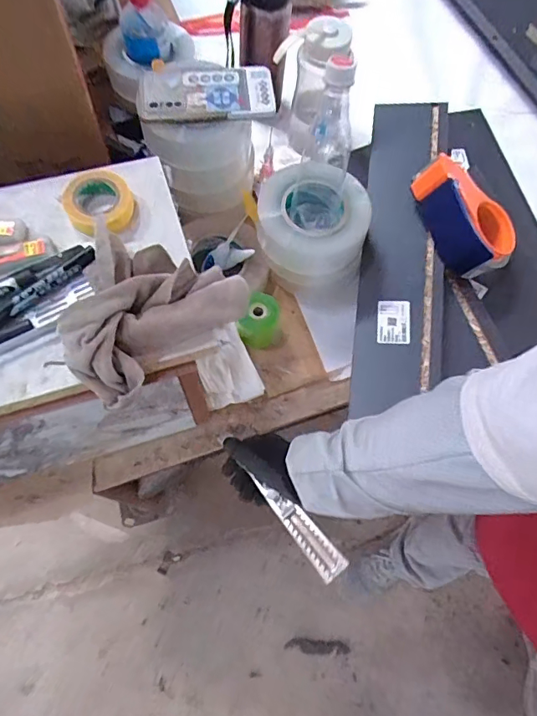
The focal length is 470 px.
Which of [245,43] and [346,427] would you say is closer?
[346,427]

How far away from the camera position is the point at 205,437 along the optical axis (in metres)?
0.61

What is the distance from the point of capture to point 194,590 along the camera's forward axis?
1.06m

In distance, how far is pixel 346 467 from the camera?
41.1 cm

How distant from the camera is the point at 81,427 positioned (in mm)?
466

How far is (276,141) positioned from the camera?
30.14 inches

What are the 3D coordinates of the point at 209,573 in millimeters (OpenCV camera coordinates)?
(-135, 491, 1071)

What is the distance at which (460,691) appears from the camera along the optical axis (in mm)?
1024

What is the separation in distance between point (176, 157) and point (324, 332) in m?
0.30

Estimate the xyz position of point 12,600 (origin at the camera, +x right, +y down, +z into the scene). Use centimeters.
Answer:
(-56.0, 53.1, 102.5)

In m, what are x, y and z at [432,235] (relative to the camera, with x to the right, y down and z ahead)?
(0.224, -0.167, 0.639)

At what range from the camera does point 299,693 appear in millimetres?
985

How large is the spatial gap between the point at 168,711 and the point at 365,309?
0.93m

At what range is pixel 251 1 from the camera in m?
0.64

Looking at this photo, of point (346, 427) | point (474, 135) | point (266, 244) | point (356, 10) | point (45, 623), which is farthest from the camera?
point (45, 623)

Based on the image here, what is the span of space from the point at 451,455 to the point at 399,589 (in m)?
0.88

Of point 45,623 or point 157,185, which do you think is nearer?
point 157,185

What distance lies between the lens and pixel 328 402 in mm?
641

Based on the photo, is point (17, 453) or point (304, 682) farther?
point (304, 682)

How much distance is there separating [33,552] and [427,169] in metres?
1.10

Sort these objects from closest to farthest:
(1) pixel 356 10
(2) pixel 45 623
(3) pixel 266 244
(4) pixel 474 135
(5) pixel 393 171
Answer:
(3) pixel 266 244
(5) pixel 393 171
(4) pixel 474 135
(1) pixel 356 10
(2) pixel 45 623

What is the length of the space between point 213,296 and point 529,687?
3.759ft

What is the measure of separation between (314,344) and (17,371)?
38.8cm
